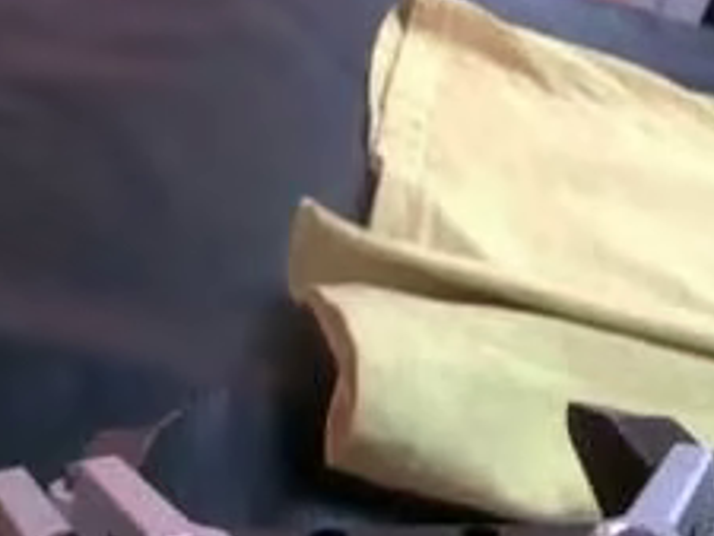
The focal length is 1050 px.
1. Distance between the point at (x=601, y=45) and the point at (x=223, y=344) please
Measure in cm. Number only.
35.1
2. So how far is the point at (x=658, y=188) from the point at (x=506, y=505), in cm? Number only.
20.4
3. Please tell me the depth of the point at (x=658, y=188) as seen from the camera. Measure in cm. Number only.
42.5
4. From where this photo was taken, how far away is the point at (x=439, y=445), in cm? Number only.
26.6
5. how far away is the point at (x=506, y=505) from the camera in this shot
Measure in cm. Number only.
26.4
